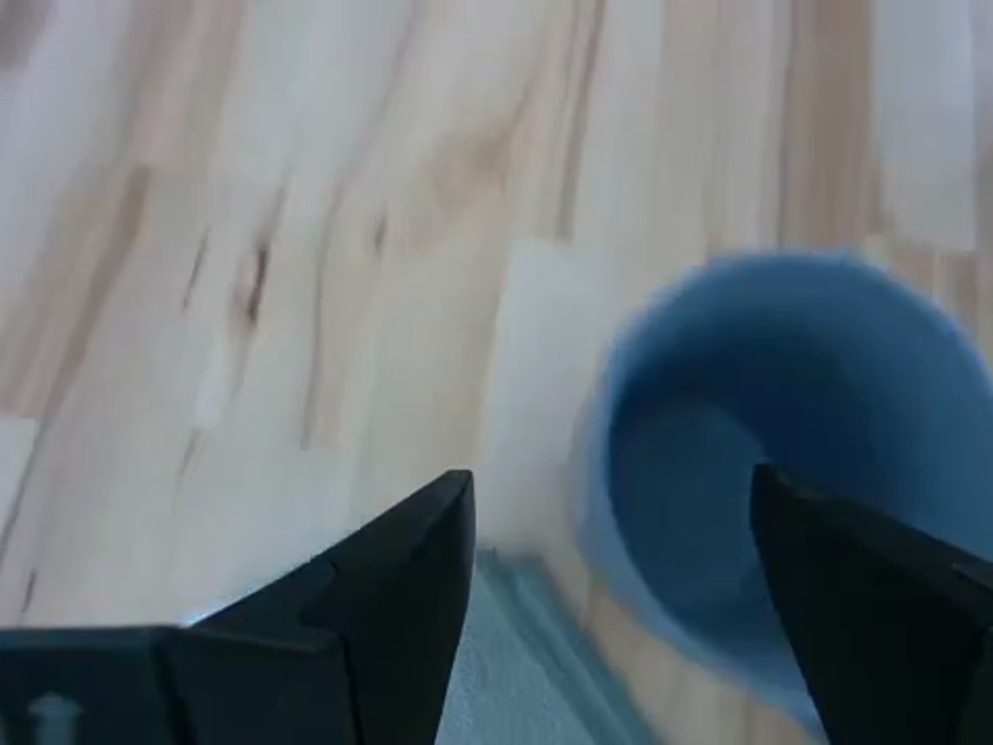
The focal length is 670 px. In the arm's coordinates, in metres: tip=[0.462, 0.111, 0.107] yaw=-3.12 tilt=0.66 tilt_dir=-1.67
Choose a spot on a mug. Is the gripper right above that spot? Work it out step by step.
Mug: pixel (801, 456)
Spot straight below the gripper: (550, 543)
Error right in the image ≈ 0.074 m
Error up in the image ≈ 0.024 m
Image right, in the arm's axes = (cos(yaw), sin(yaw)) = (cos(-3.12), sin(-3.12)) = (-1.000, -0.022)
Image up, in the arm's axes = (-sin(yaw), cos(yaw)) = (0.022, -1.000)
Move = error right × image right + error up × image up = 0.074 × (-1.000, -0.022) + 0.024 × (0.022, -1.000) = (-0.073, -0.026) m
New position = tip + move = (0.462, 0.111) + (-0.073, -0.026) = (0.389, 0.085) m
Distance to move = √((-0.073)² + (-0.026)²) = 0.077 m
Lined up (within 0.02 m)? 0.077 ≥ 0.02, so no
